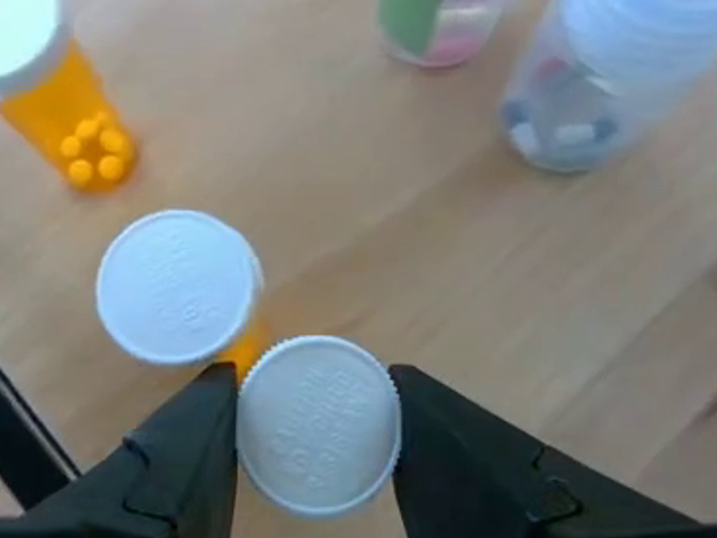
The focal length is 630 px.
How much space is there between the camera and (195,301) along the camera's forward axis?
3.95 inches

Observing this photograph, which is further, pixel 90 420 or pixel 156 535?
pixel 90 420

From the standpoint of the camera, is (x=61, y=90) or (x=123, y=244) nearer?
(x=123, y=244)

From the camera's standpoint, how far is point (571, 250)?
17.0 centimetres

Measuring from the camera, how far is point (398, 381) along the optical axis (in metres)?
0.10

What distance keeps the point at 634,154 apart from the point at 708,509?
19.8 cm

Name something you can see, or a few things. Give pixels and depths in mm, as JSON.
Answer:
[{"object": "shelf", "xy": [458, 223], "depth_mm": 170}, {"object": "orange bottle", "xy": [316, 425], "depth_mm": 92}]

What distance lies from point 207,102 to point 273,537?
0.383 feet

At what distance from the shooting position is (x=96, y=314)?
15.7 cm

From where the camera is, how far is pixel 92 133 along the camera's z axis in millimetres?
149

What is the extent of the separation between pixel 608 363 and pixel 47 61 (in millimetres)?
144

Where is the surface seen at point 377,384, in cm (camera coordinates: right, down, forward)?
(0.2, 1.7, 9.5)

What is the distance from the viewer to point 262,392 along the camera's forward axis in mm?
92

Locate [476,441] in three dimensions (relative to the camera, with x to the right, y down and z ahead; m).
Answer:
(0.014, 0.021, 0.079)

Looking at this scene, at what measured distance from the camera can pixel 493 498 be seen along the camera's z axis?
7.1 centimetres

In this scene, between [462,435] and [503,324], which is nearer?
[462,435]

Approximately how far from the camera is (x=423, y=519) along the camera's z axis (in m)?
0.09
